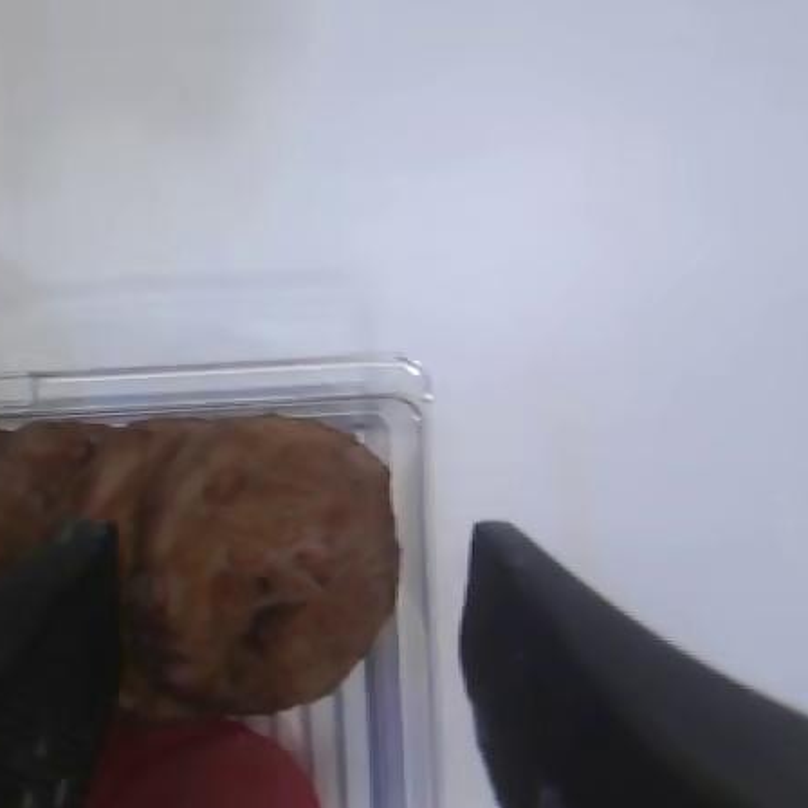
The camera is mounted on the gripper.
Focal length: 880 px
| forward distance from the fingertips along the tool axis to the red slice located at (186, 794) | 0.10 meters |
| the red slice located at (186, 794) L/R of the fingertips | left |
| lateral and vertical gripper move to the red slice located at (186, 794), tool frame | left 0.03 meters, down 0.13 meters |
